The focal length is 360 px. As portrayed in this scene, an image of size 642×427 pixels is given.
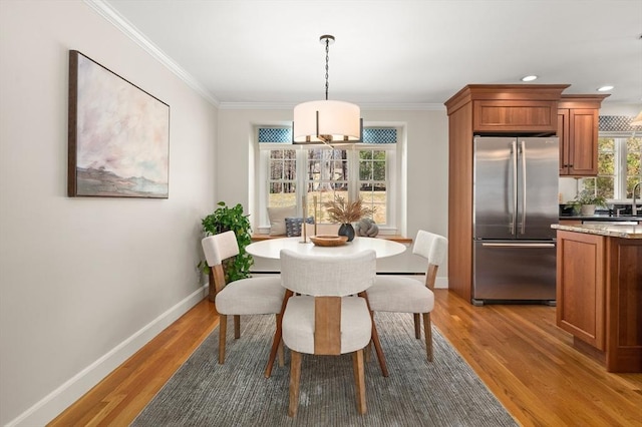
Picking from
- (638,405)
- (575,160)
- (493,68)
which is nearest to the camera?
(638,405)

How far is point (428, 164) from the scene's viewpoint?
15.5 ft

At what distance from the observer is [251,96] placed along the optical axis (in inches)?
174

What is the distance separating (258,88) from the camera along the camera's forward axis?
4.08 meters

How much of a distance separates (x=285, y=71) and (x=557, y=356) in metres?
3.28

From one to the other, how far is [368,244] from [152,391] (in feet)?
5.45

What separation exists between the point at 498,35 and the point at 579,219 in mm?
2556

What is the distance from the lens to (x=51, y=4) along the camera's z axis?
6.16ft

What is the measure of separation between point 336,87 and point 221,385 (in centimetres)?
317

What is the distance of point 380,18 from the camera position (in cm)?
252

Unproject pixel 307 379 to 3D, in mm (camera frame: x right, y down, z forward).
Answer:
(-84, 1026, 2252)

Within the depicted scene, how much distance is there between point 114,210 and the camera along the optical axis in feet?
7.97

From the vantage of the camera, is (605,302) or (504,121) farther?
(504,121)

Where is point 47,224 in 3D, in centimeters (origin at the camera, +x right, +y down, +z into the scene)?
(-139, 5, 185)

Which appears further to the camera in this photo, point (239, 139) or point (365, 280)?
point (239, 139)

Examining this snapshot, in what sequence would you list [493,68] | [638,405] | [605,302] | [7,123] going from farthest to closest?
[493,68], [605,302], [638,405], [7,123]

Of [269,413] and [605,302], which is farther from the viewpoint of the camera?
[605,302]

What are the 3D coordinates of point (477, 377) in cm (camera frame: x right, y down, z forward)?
(98, 102, 228)

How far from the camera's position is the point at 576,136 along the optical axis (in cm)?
427

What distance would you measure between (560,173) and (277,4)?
3.77m

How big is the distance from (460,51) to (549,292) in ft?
8.84

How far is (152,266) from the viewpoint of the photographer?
2.97 metres

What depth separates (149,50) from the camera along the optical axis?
2898mm
